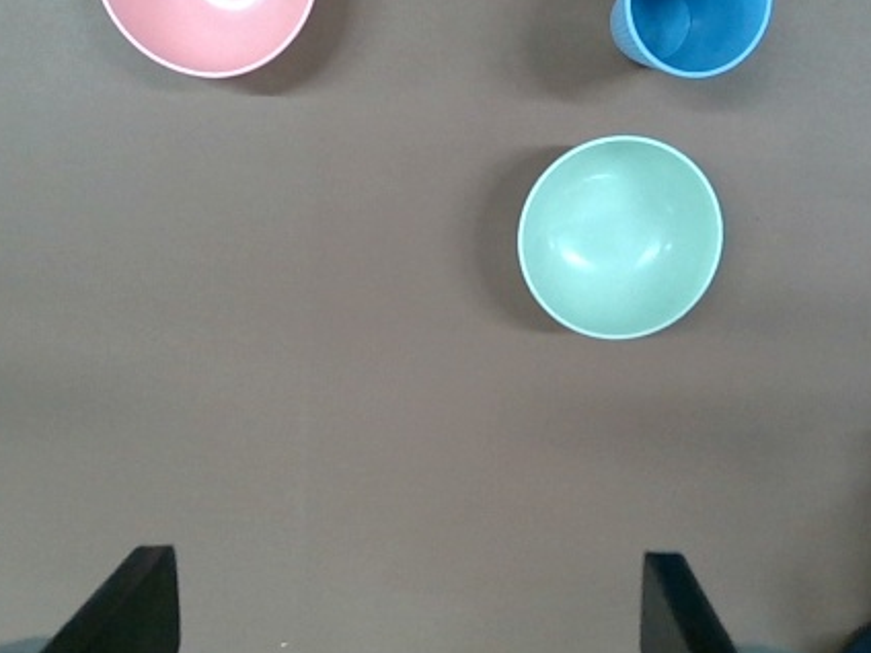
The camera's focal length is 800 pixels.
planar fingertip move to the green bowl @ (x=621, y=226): 12.3 cm right; 5.1 cm up
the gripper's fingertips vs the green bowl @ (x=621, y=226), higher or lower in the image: lower
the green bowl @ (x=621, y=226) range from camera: 56.7 cm
